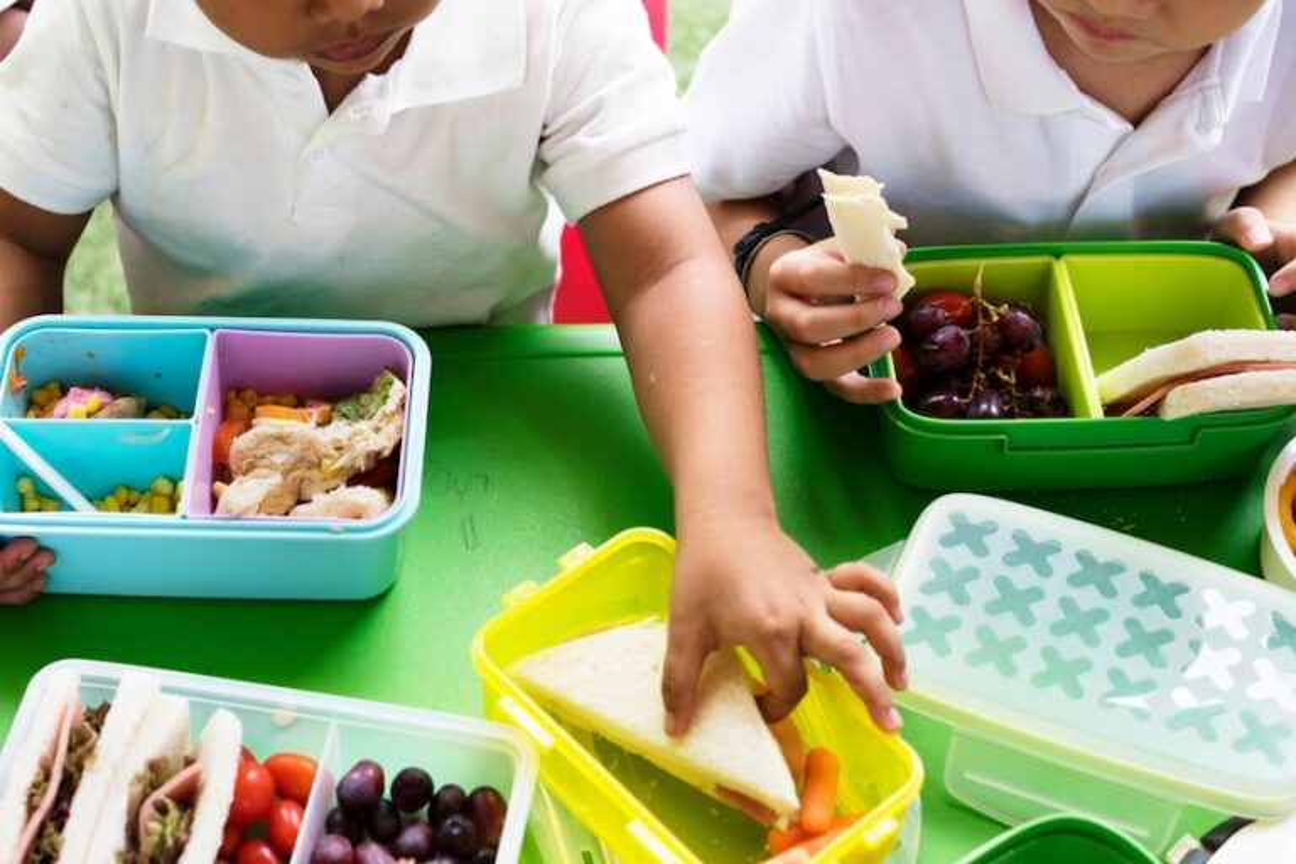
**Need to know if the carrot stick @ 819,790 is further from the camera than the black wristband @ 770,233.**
No

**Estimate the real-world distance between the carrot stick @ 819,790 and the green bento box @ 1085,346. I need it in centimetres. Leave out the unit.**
26.9

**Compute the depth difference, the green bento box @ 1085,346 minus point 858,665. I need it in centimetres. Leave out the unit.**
14.8

